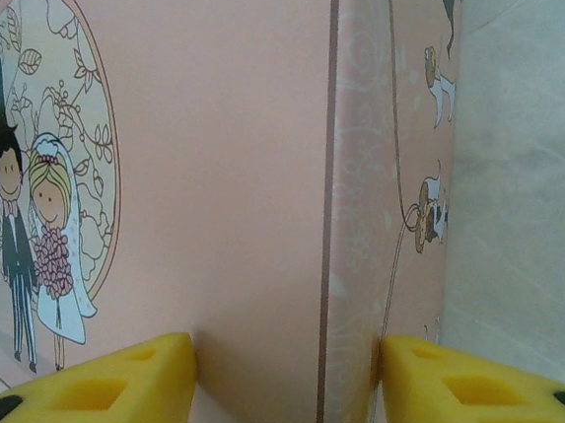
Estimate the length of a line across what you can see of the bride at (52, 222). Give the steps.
True size ~ 6.8 cm
Edge pixels: (39, 136), (71, 340)
Size in the image = sqrt((71 - 39)**2 + (340 - 136)**2) = 206 px
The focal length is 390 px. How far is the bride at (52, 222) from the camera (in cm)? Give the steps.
Depth = focal length * true size / size in the image = 390 * 6.8 / 206 = 12.9 cm
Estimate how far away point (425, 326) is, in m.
0.120
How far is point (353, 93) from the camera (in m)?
0.064
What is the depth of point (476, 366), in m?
0.072
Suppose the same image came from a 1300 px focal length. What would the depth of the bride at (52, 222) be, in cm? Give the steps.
Depth = focal length * true size / size in the image = 1300 * 6.8 / 206 = 42.9 cm
